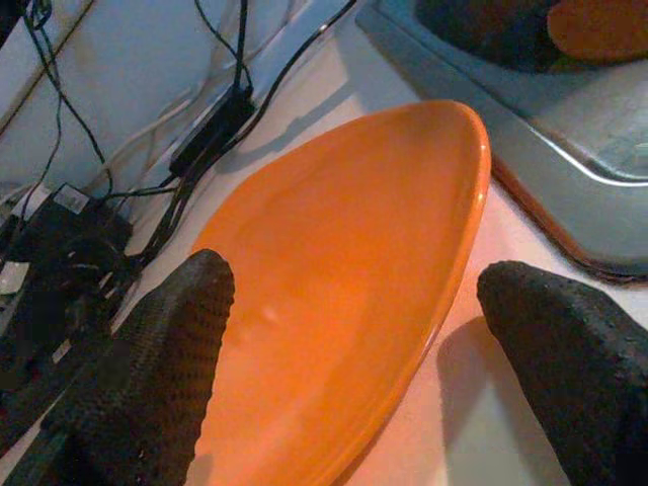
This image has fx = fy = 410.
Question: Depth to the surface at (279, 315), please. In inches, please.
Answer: 7.4 in, roughly.

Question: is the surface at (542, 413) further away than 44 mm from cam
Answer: Yes.

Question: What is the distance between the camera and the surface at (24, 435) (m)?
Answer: 0.390 m, roughly.

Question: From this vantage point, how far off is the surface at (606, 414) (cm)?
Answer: I'd say 6.2 cm.

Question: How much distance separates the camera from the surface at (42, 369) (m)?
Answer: Approximately 0.373 m.

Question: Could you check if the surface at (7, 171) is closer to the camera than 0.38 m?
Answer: No.

